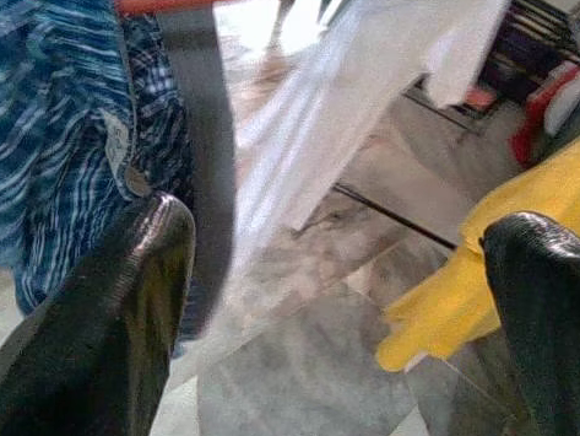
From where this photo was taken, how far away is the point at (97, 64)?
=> Roughly 8.0 inches from the viewpoint.
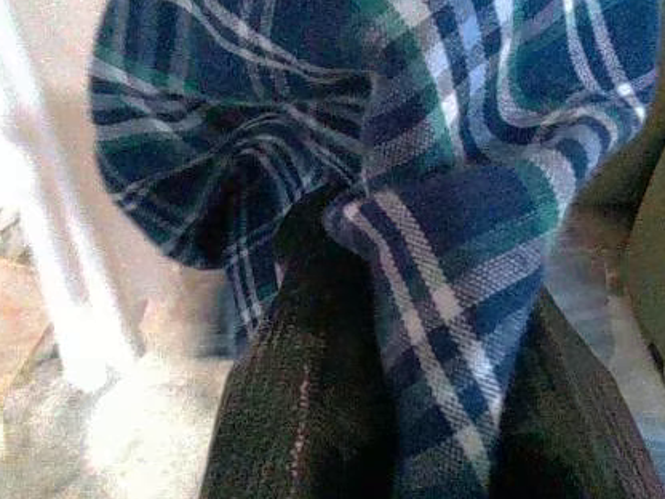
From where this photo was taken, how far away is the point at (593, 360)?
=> Roughly 2.6 inches from the viewpoint.
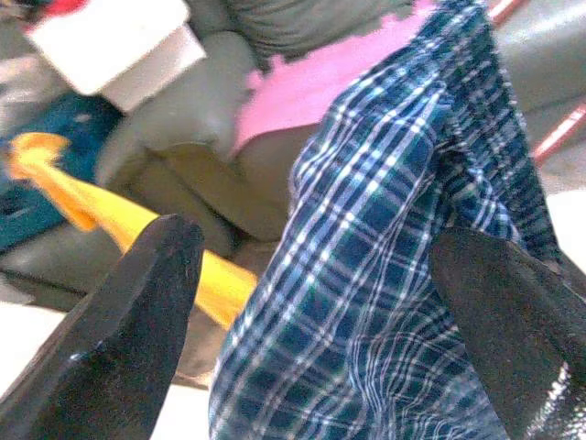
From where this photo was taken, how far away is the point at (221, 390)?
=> Roughly 4.7 inches from the viewpoint.
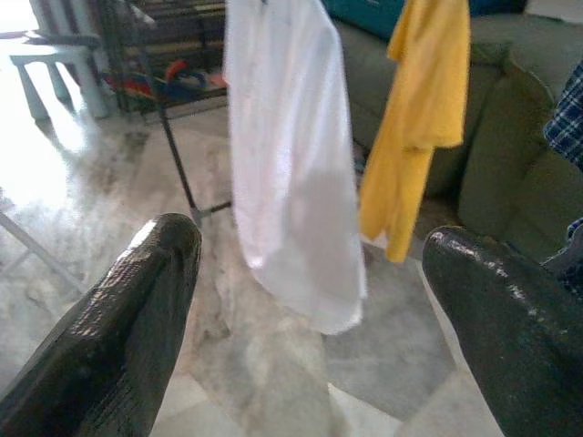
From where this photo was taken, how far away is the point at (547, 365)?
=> Roughly 2.4 inches from the viewpoint.
